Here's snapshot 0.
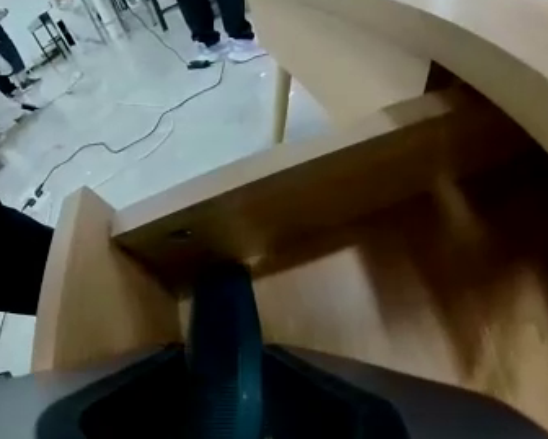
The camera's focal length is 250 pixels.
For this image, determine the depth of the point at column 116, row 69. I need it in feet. 4.8 feet
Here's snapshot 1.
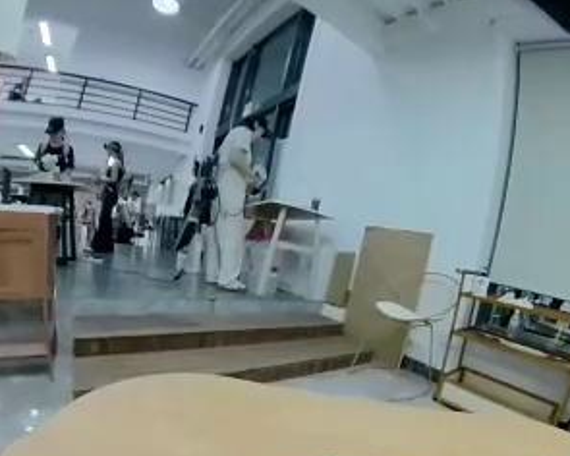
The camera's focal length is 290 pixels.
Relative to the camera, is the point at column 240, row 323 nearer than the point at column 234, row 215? yes
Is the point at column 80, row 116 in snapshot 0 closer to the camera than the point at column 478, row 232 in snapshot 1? yes
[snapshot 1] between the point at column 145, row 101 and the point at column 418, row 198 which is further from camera the point at column 145, row 101
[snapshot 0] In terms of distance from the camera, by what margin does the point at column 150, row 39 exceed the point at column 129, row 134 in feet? 3.0 feet
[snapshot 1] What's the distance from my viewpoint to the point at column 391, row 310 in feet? 5.2 feet
